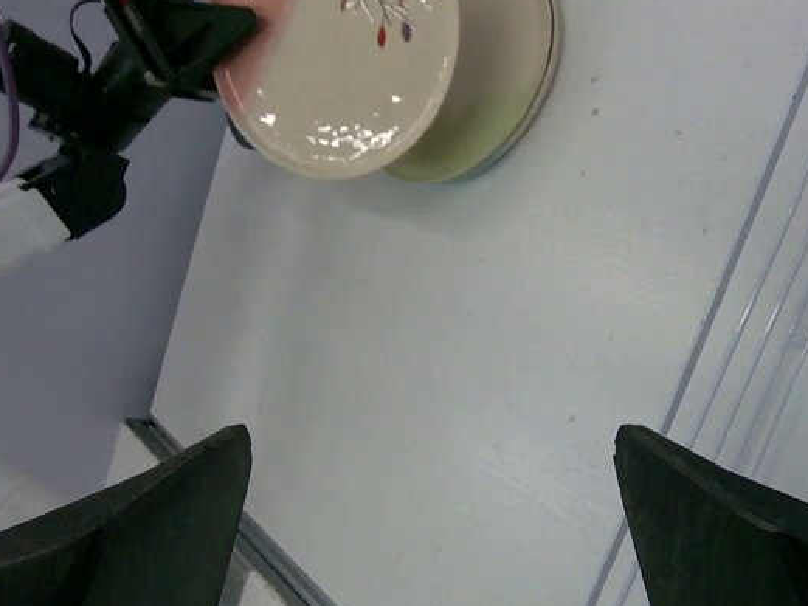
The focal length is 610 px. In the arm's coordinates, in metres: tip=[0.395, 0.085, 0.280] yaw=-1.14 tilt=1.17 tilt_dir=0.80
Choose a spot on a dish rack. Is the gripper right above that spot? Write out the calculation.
Dish rack: at (804, 386)
Where the gripper would land: (748, 451)
Gap right in the picture ≈ 0.034 m
Gap up in the picture ≈ 0.035 m
Picture right, in the arm's axes = (cos(yaw), sin(yaw)) = (cos(-1.14), sin(-1.14)) = (0.418, -0.909)
Picture up, in the arm's axes = (-sin(yaw), cos(yaw)) = (0.909, 0.418)
Move = gap right × picture right + gap up × picture up = 0.034 × (0.418, -0.909) + 0.035 × (0.909, 0.418) = (0.046, -0.016) m
New position = tip + move = (0.395, 0.085) + (0.046, -0.016) = (0.441, 0.069) m
Length of the move = √(0.046² + (-0.016)²) = 0.049 m
Lined up (within 0.02 m)? 0.049 ≥ 0.02, so no
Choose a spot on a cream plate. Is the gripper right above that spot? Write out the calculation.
Cream plate: at (341, 84)
Where the gripper would land: (748, 451)
Gap right in the picture ≈ -0.228 m
Gap up in the picture ≈ 0.283 m
Picture right, in the arm's axes = (cos(yaw), sin(yaw)) = (cos(-1.14), sin(-1.14)) = (0.418, -0.909)
Picture up, in the arm's axes = (-sin(yaw), cos(yaw)) = (0.909, 0.418)
Move = gap right × picture right + gap up × picture up = -0.228 × (0.418, -0.909) + 0.283 × (0.909, 0.418) = (0.162, 0.326) m
New position = tip + move = (0.395, 0.085) + (0.162, 0.326) = (0.557, 0.411) m
Length of the move = √(0.162² + 0.326²) = 0.364 m
Lined up (within 0.02 m)? 0.364 ≥ 0.02, so no
